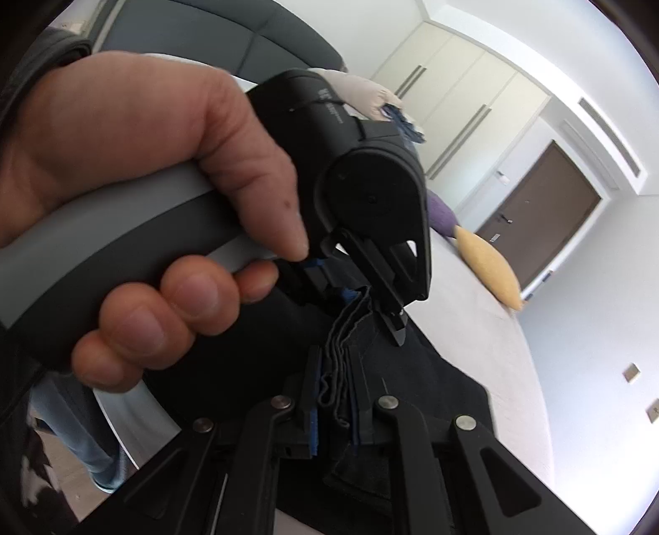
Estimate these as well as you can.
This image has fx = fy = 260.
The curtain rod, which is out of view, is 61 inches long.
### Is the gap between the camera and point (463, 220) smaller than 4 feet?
no

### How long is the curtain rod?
61 inches

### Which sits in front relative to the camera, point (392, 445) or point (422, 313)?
point (392, 445)

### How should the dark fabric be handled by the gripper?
Grip a fold gently, without tugging

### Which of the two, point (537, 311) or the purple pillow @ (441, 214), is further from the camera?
point (537, 311)

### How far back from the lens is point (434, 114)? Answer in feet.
6.2 feet

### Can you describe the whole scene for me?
A hand holds a black and grey handheld device, while dark gripper jaws at the bottom of the view hold some dark fabric. Behind them is a white surface with purple and yellow cushions near its far edge. The room has pale walls, tall cream cabinets with long dark handles and a brown door.

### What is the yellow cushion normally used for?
Resting or leaning against

